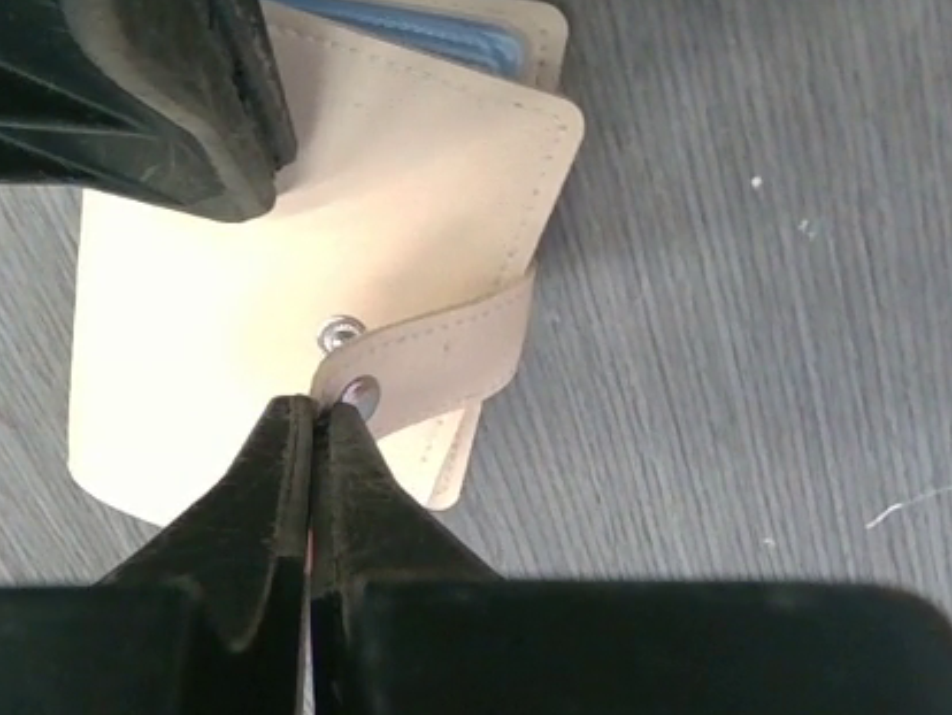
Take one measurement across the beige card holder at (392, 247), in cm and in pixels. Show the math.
Actual size ≈ 7.9 cm
Edges: (84, 227), (520, 349)
Apparent size = √((520 - 84)² + (349 - 227)²) = 453 px
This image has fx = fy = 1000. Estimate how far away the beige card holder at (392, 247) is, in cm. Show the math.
Depth = focal length · actual size / apparent size = 1000 · 7.9 / 453 = 17.4 cm
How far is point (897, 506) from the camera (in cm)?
19.3
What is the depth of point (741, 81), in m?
0.16
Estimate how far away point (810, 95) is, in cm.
16.0
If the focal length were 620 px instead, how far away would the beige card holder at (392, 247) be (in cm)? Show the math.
Depth = focal length · actual size / apparent size = 620 · 7.9 / 453 = 10.8 cm
